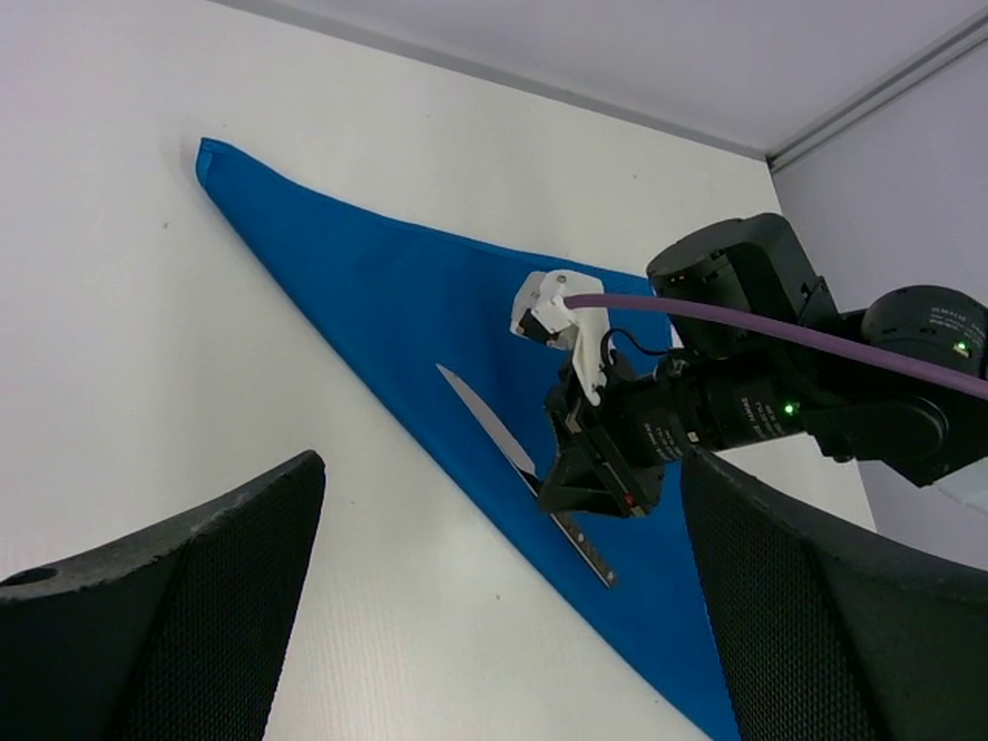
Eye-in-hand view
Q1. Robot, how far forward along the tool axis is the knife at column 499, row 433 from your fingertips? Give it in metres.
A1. Close to 0.200 m.

